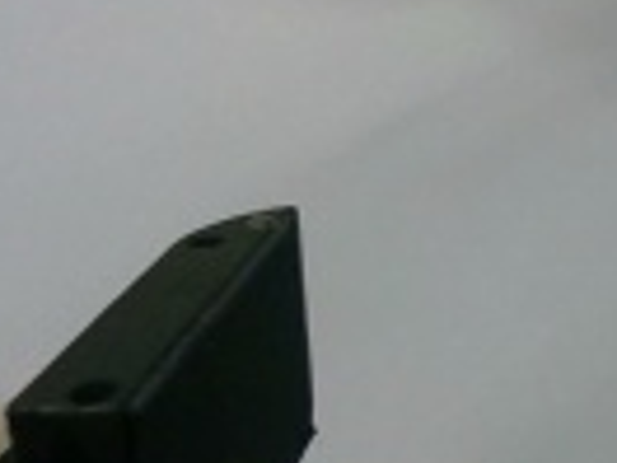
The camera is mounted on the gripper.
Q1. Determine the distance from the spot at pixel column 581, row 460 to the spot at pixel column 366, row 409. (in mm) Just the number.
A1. 47

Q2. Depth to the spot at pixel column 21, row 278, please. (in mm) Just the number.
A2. 250

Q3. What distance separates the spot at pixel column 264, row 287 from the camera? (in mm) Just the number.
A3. 92

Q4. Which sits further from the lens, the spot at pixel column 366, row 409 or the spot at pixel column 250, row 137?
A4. spot at pixel column 250, row 137

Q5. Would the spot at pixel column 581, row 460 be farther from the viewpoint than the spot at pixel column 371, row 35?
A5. no

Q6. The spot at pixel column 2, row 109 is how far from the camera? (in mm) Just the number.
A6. 289

